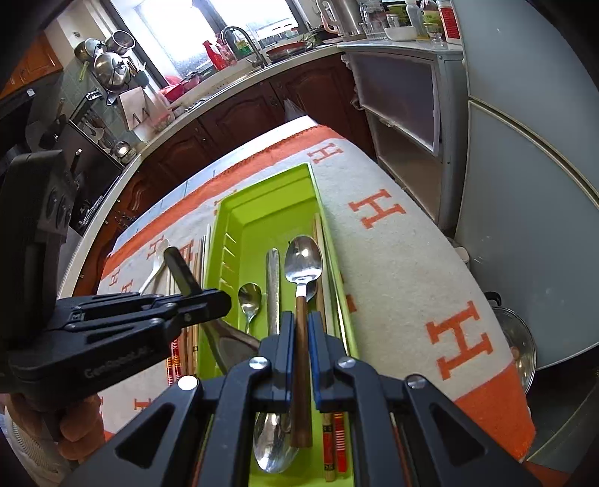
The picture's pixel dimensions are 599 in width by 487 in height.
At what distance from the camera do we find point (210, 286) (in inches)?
7.58

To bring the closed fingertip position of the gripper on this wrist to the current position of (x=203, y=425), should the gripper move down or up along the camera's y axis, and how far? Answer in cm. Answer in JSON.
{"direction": "down", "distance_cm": 2.2}

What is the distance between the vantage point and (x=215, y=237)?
227 millimetres

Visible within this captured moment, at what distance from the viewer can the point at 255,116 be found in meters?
0.89

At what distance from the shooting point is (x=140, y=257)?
1.268 feet

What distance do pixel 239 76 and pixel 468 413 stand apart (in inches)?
65.92

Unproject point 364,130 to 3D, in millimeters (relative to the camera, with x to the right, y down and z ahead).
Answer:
(333, -672, 1034)

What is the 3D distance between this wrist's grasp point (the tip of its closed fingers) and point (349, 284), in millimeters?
75

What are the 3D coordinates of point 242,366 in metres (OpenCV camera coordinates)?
(-0.022, 0.040, 0.076)

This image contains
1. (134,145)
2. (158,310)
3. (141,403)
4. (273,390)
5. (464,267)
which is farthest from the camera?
(134,145)

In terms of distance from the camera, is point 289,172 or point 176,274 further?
point 289,172

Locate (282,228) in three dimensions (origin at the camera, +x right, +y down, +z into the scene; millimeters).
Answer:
(-20, -34, 258)

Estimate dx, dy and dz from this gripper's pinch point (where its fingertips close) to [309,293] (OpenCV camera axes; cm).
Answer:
(0.5, -1.4, 1.7)

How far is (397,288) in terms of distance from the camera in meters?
0.17

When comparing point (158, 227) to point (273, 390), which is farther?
point (158, 227)

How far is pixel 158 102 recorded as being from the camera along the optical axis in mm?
1013

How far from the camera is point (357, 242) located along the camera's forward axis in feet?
0.69

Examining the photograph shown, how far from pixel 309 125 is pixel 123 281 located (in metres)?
0.50

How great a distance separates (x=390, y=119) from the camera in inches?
27.53

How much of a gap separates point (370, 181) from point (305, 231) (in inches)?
3.91

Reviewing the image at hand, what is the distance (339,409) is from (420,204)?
0.96 metres

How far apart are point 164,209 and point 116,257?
19.8 centimetres

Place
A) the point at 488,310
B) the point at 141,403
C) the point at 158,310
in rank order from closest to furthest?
the point at 158,310 < the point at 488,310 < the point at 141,403

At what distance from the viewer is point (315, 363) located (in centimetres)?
8.2

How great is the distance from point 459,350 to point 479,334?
20mm

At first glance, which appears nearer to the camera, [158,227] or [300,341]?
[300,341]

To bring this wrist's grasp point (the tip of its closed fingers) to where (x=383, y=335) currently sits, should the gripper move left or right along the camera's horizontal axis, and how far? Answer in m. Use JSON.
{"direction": "right", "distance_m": 0.061}
